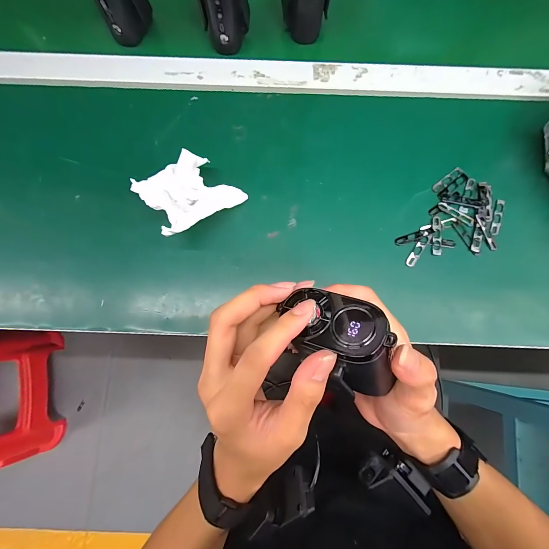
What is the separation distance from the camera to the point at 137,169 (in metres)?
0.340

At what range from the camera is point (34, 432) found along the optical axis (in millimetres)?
812

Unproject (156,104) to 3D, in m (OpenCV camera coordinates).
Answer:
(-0.147, -0.211, 0.361)

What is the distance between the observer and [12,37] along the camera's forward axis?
0.879 meters

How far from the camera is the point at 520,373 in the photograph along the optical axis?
104.7cm

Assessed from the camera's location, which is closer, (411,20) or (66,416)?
(411,20)

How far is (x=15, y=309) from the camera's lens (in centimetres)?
30.6

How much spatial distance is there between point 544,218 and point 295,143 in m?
0.301

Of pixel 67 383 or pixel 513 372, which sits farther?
pixel 513 372

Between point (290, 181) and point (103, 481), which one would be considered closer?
point (290, 181)

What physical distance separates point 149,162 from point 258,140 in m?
0.131

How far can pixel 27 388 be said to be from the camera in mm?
820

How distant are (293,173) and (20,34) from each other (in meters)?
1.129

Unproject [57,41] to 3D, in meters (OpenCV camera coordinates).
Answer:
(-0.681, -0.731, 0.913)

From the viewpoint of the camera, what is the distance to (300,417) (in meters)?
0.170

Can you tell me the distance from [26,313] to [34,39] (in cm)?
107.2

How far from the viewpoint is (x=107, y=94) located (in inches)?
14.06

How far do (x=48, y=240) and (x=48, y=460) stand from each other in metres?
0.897

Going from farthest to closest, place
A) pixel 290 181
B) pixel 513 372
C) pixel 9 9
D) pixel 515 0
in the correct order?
pixel 513 372 > pixel 9 9 > pixel 515 0 > pixel 290 181

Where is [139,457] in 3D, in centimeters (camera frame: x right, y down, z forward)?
(-45.8, 62.0, 98.6)

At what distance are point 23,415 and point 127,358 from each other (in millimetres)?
282

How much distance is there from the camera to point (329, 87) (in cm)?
36.3

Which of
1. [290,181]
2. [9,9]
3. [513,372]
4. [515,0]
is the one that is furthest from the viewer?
[513,372]
